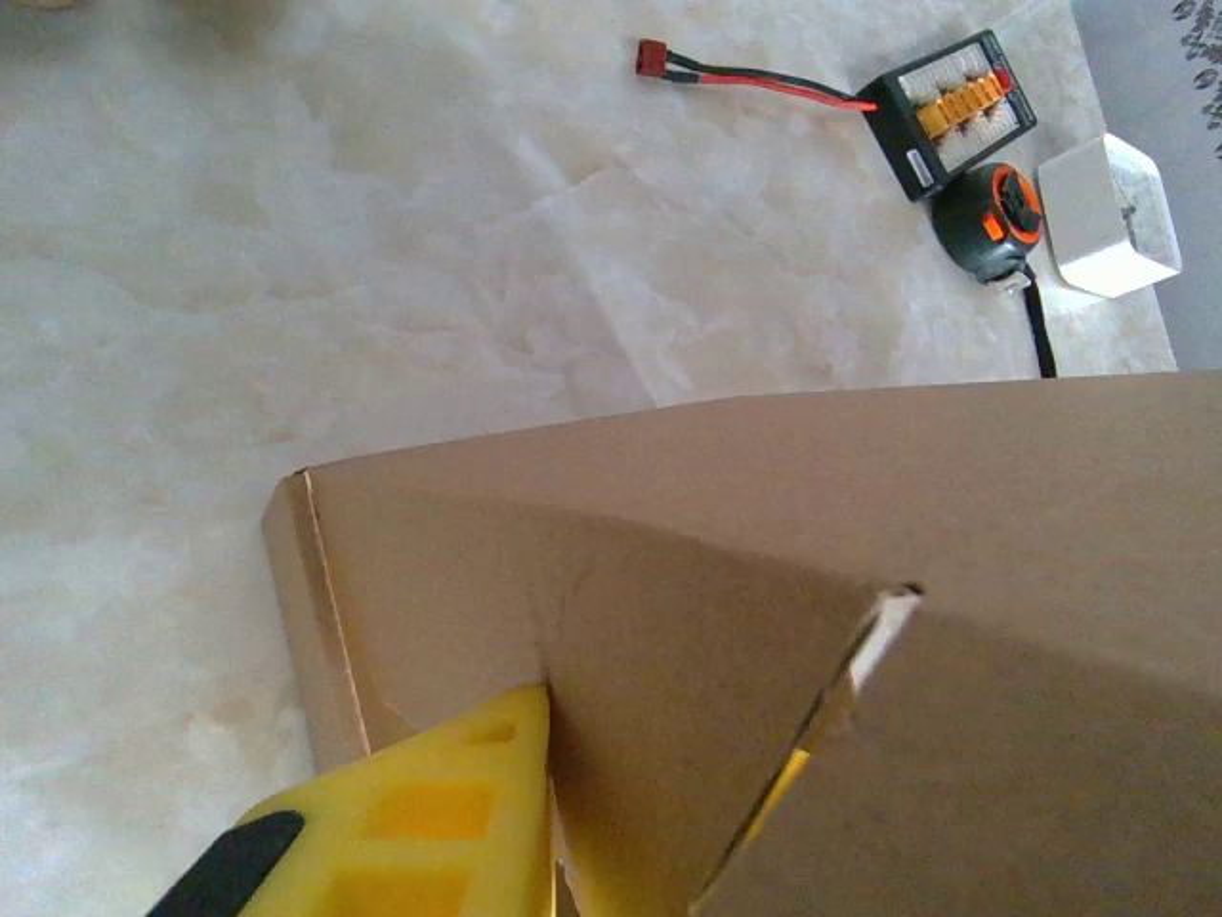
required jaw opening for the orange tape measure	0.057 m
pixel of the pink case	pink case not found
